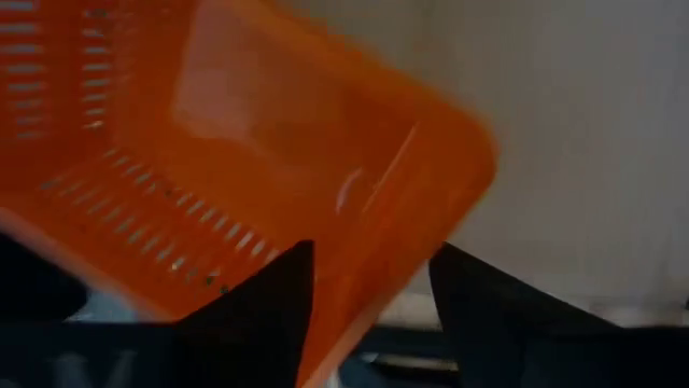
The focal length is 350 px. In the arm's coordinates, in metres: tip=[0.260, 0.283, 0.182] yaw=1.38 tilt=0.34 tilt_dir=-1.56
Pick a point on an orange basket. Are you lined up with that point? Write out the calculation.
Orange basket: at (213, 139)
Where the gripper would land: (438, 129)
Error right in the image ≈ -0.133 m
Error up in the image ≈ 0.007 m (measured in the arm's xy plane; from this camera angle, the point appears below the landing spot)
Image right, in the arm's axes = (cos(yaw), sin(yaw)) = (cos(1.38), sin(1.38)) = (0.190, 0.982)
Image up, in the arm's axes = (-sin(yaw), cos(yaw)) = (-0.982, 0.190)
Move = error right * image right + error up * image up = -0.133 * (0.190, 0.982) + 0.007 * (-0.982, 0.190) = (-0.032, -0.129) m
Goal = tip + move = (0.260, 0.283) + (-0.032, -0.129) = (0.228, 0.154) m
Distance to move = sqrt((-0.032)^2 + (-0.129)^2) = 0.133 m
Lined up (within 0.02 m)? 0.133 >= 0.02, so no
